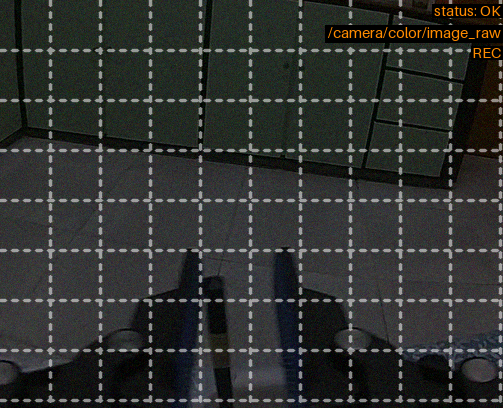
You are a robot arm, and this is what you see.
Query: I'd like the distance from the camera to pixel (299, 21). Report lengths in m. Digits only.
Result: 1.54
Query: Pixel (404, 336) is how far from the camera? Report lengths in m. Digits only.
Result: 1.08
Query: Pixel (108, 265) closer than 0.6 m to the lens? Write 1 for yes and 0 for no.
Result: 0
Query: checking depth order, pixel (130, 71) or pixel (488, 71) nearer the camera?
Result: pixel (130, 71)
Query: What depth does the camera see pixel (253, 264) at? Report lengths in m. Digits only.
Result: 1.31
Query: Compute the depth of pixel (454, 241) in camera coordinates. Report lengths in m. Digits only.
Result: 1.50
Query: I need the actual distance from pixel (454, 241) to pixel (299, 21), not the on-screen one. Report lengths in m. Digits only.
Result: 1.06
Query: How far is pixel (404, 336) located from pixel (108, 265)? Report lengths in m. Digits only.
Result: 0.88
